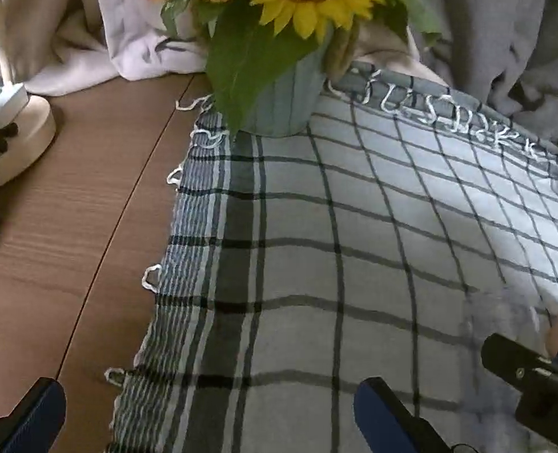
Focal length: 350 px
[request] Give me the depth of the spot at pixel column 437, row 344.
[reply] 23.5 centimeters
[request] Compute the depth of the spot at pixel column 22, row 135 in camera coordinates.
[reply] 29.2 centimeters
[request] From the camera, how far is the spot at pixel column 300, row 217?
[reply] 29.3 centimeters
[request] Which of the spot at pixel column 310, row 385 or the spot at pixel column 322, row 105 is the shorter distance from the camera?
[reply] the spot at pixel column 310, row 385
[request] So how far is the spot at pixel column 310, row 385 from the spot at pixel column 156, row 418?
[reply] 9.6 centimeters
[request] Depth reading at the spot at pixel column 156, row 418?
[reply] 17.2 centimeters
[request] What's the distance from my viewpoint to the spot at pixel column 120, row 195?
[reply] 29.1 centimeters
